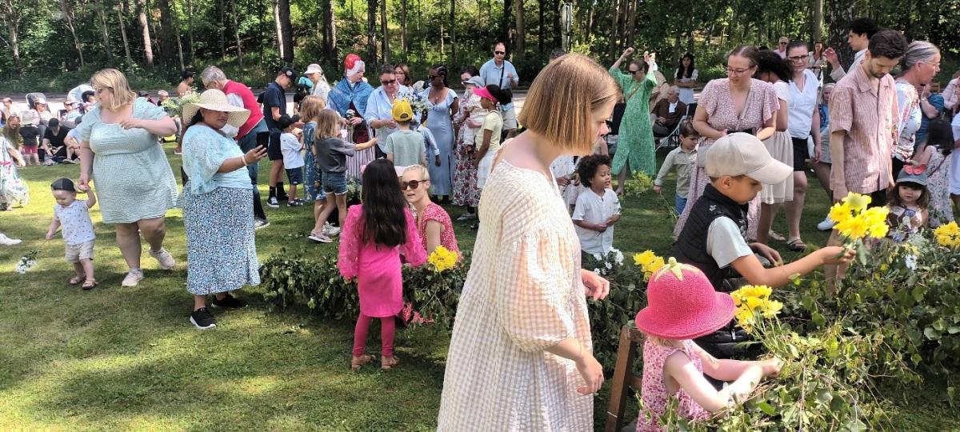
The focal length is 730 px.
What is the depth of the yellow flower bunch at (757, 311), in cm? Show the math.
Opposite edges: (735, 306), (783, 306)
True span ≈ 17.4 cm
Span in pixels = 783 - 735 = 48 px
Depth = focal length · true span / span in pixels = 730 · 17.4 / 48 = 264.6 cm
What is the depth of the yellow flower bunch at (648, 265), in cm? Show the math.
Opposite edges: (643, 279), (664, 259)
True span ≈ 15.3 cm
Span in pixels = √((664 - 643)² + (279 - 259)²) = 29 px
Depth = focal length · true span / span in pixels = 730 · 15.3 / 29 = 385.1 cm
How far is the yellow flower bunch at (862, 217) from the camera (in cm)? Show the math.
Opposite edges: (828, 214), (888, 214)
True span ≈ 22.2 cm
Span in pixels = 888 - 828 = 60 px
Depth = focal length · true span / span in pixels = 730 · 22.2 / 60 = 270.1 cm
